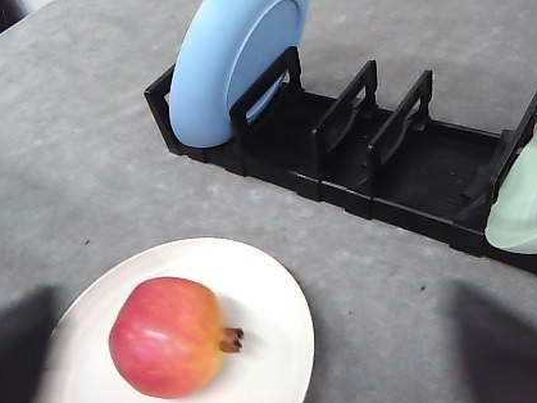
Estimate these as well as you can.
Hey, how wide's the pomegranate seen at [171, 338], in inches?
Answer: roughly 3.1 inches
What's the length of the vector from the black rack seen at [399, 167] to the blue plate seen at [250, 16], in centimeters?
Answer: I get 18.2 centimeters.
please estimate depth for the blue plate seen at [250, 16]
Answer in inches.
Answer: It's roughly 17.9 inches from the lens.
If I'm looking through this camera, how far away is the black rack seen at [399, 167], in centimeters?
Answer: Close to 50.3 centimeters.
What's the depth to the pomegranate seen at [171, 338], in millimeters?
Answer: Estimated at 371 millimeters.
